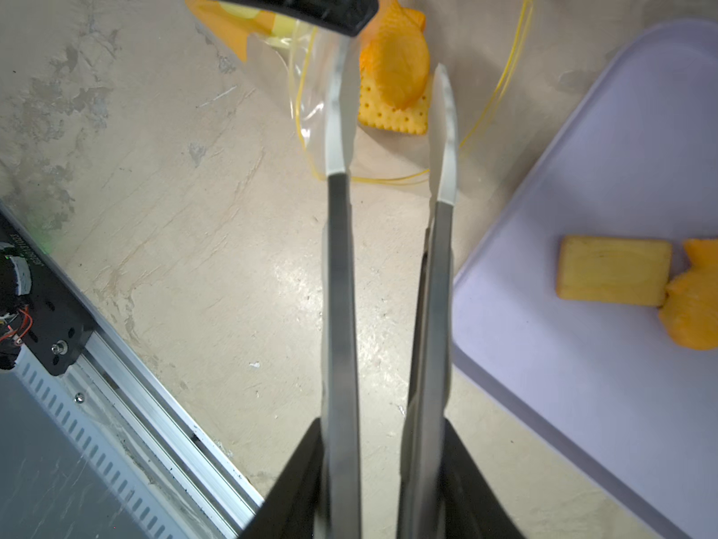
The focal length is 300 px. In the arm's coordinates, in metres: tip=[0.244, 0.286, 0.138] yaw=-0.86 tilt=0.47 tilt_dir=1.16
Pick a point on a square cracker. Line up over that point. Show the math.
Square cracker: at (391, 117)
Going straight down, the gripper lands at: (383, 440)
Gap right in the picture: about -0.016 m (as if seen from straight overhead; perspective puts the point's pixel right of the landing spot)
Gap up in the picture: about 0.131 m
Picture right, in the arm's axes = (cos(yaw), sin(yaw)) = (cos(-0.86), sin(-0.86)) = (0.652, -0.758)
Picture up, in the arm's axes = (-sin(yaw), cos(yaw)) = (0.758, 0.652)
Move = gap right * picture right + gap up * picture up = -0.016 * (0.652, -0.758) + 0.131 * (0.758, 0.652) = (0.089, 0.098) m
New position = tip + move = (0.244, 0.286) + (0.089, 0.098) = (0.333, 0.384) m
Length of the move = sqrt(0.089^2 + 0.098^2) = 0.132 m
Lined up already (within 0.02 m)? 0.132 >= 0.02, so no
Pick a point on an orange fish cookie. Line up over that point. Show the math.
Orange fish cookie: at (706, 298)
Going straight down, the gripper lands at: (383, 440)
Gap right in the picture: about 0.154 m
Gap up in the picture: about 0.033 m
Picture right, in the arm's axes = (cos(yaw), sin(yaw)) = (cos(-0.86), sin(-0.86)) = (0.652, -0.758)
Picture up, in the arm's axes = (-sin(yaw), cos(yaw)) = (0.758, 0.652)
Move = gap right * picture right + gap up * picture up = 0.154 * (0.652, -0.758) + 0.033 * (0.758, 0.652) = (0.125, -0.095) m
New position = tip + move = (0.244, 0.286) + (0.125, -0.095) = (0.369, 0.191) m
Length of the move = sqrt(0.125^2 + (-0.095)^2) = 0.157 m
Lined up already (within 0.02 m)? 0.157 >= 0.02, so no
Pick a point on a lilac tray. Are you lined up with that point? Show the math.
Lilac tray: at (654, 420)
Going straight down, the gripper lands at: (383, 440)
Gap right in the picture: about 0.144 m
Gap up in the picture: about -0.041 m (as if seen from straight overhead; perspective puts the point's pixel above the landing spot)
Picture right, in the arm's axes = (cos(yaw), sin(yaw)) = (cos(-0.86), sin(-0.86)) = (0.652, -0.758)
Picture up, in the arm's axes = (-sin(yaw), cos(yaw)) = (0.758, 0.652)
Move = gap right * picture right + gap up * picture up = 0.144 * (0.652, -0.758) + (-0.041) * (0.758, 0.652) = (0.063, -0.136) m
New position = tip + move = (0.244, 0.286) + (0.063, -0.136) = (0.307, 0.150) m
Length of the move = sqrt(0.063^2 + (-0.136)^2) = 0.150 m
Lined up (within 0.02 m)? 0.150 >= 0.02, so no
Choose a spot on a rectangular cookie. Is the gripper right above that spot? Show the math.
Rectangular cookie: at (614, 270)
Going straight down, the gripper lands at: (383, 440)
Gap right in the picture: about 0.114 m
Gap up in the picture: about 0.046 m
Picture right, in the arm's axes = (cos(yaw), sin(yaw)) = (cos(-0.86), sin(-0.86)) = (0.652, -0.758)
Picture up, in the arm's axes = (-sin(yaw), cos(yaw)) = (0.758, 0.652)
Move = gap right * picture right + gap up * picture up = 0.114 * (0.652, -0.758) + 0.046 * (0.758, 0.652) = (0.109, -0.056) m
New position = tip + move = (0.244, 0.286) + (0.109, -0.056) = (0.353, 0.230) m
Length of the move = sqrt(0.109^2 + (-0.056)^2) = 0.123 m
Lined up (within 0.02 m)? 0.123 >= 0.02, so no
